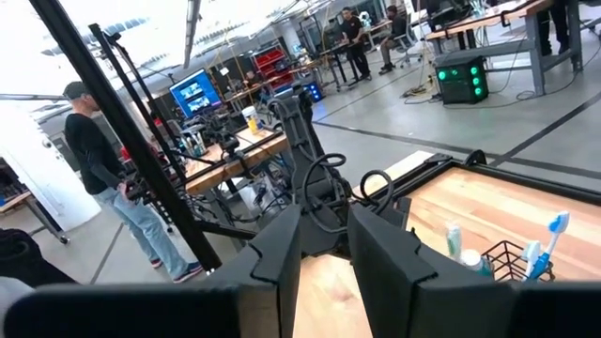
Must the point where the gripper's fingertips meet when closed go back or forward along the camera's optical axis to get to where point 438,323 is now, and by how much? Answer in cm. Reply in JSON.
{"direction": "back", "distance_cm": 5.7}

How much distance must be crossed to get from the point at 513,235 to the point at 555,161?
6.620 ft

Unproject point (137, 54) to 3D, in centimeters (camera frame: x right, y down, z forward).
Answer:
(-248.4, -171.0, 463.9)

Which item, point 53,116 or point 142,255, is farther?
point 53,116

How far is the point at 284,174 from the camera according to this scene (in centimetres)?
283.7

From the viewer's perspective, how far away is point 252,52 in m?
5.410

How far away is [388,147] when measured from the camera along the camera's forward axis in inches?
133.82

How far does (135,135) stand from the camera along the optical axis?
2.031ft

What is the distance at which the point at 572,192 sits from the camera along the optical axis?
2.025 feet

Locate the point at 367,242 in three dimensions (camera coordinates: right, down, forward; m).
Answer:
(0.019, 0.021, 0.085)

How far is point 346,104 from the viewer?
5.575m

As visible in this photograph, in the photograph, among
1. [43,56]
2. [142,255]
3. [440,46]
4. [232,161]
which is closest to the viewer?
[232,161]

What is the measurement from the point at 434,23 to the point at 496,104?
50.37 inches

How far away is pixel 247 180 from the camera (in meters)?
3.540

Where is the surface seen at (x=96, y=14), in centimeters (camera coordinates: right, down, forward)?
(-254.1, -189.8, 377.0)

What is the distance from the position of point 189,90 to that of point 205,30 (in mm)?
2302

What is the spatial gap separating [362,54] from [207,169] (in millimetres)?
4790

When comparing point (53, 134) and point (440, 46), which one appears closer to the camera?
point (440, 46)

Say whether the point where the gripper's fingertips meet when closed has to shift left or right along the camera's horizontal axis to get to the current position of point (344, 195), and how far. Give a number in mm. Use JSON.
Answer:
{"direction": "right", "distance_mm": 55}

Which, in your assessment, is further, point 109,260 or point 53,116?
point 53,116

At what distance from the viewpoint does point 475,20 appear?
320.3 centimetres

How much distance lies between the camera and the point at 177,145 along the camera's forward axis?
2.585 metres

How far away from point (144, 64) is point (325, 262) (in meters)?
5.012

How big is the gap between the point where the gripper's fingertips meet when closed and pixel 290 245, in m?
0.038

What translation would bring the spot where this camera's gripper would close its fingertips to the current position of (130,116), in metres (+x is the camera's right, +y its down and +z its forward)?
(-0.354, -0.119, 0.508)

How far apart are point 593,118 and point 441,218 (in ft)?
8.447

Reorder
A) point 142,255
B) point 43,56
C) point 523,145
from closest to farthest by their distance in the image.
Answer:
point 523,145 < point 142,255 < point 43,56
